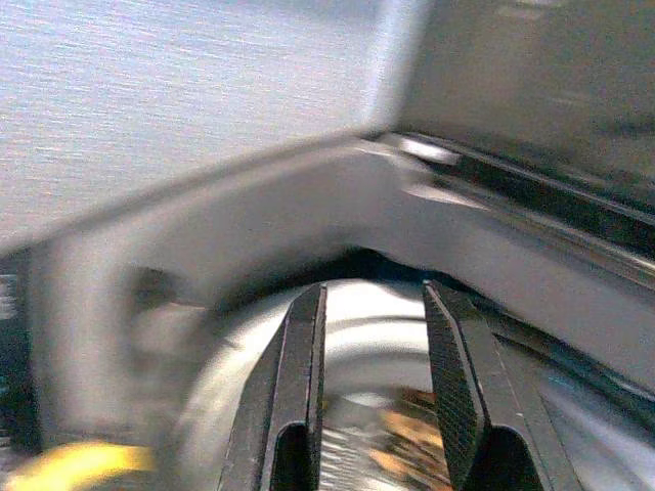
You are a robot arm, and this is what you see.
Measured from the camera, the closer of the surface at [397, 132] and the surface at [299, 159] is the surface at [299, 159].
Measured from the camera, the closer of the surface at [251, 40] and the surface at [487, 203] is the surface at [487, 203].
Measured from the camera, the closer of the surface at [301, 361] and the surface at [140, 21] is the surface at [301, 361].
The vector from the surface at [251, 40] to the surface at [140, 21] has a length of 0.099 m.
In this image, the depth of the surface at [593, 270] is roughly 0.267 m.
